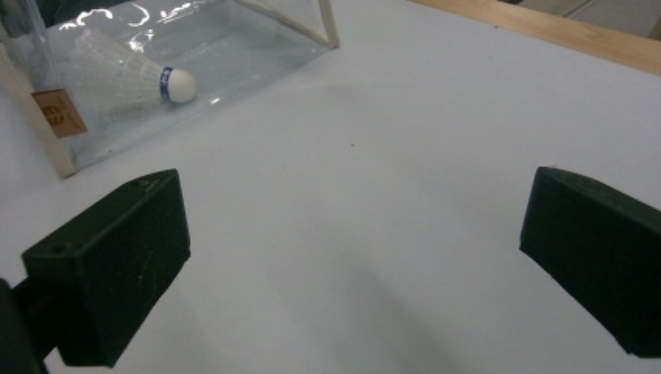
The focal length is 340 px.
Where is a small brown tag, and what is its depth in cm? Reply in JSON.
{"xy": [60, 112], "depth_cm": 21.5}
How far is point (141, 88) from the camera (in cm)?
27.9
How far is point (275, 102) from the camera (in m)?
0.27
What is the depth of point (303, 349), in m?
0.15
